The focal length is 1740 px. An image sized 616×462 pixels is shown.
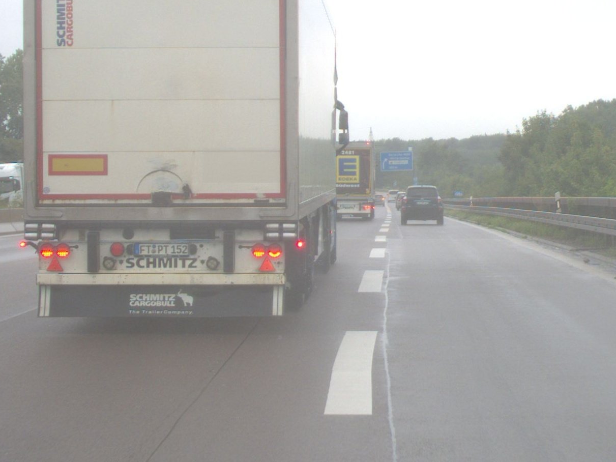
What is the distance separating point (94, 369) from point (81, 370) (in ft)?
0.32

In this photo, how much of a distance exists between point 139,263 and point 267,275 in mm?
1151

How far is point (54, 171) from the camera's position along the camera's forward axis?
15.5 m

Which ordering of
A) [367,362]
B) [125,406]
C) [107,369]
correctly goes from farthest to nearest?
[367,362], [107,369], [125,406]

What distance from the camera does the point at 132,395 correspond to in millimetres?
12220

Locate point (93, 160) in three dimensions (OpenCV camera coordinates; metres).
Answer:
(-1.89, -0.62, 15.44)

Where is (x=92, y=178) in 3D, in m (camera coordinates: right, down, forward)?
(-1.91, -0.46, 15.48)

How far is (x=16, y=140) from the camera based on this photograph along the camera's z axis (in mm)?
15459

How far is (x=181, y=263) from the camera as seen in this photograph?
15466mm

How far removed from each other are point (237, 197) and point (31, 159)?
6.10 feet

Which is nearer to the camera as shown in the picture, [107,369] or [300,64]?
[107,369]

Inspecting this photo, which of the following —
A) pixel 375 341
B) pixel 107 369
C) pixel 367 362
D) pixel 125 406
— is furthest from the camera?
pixel 375 341

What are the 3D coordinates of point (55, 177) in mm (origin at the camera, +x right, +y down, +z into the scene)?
(-2236, -467, 15485)

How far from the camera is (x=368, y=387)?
492 inches

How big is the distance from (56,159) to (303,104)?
88.5 inches

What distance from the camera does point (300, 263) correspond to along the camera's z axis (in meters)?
17.8

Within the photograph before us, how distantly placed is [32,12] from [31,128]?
3.36 feet

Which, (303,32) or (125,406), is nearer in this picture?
(125,406)

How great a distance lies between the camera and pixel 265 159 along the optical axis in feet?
50.5

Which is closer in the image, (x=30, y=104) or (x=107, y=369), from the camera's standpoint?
(x=107, y=369)

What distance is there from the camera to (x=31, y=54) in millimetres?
15498

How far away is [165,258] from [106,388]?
3.08 metres

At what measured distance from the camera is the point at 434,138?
15429 mm
